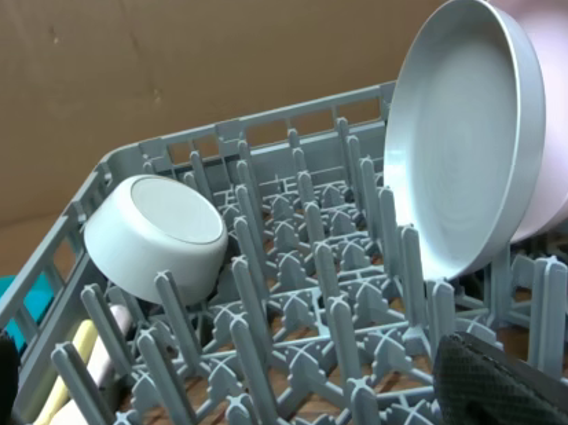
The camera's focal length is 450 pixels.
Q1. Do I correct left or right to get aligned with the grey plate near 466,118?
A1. Right.

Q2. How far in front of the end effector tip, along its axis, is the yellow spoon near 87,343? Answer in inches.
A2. 7.6 in.

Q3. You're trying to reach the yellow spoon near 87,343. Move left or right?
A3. Left.

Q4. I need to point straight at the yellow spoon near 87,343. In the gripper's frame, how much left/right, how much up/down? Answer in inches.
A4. Left: 4.3 in and down: 7.1 in.

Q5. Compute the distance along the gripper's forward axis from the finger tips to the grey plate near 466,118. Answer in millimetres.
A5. 218 mm.

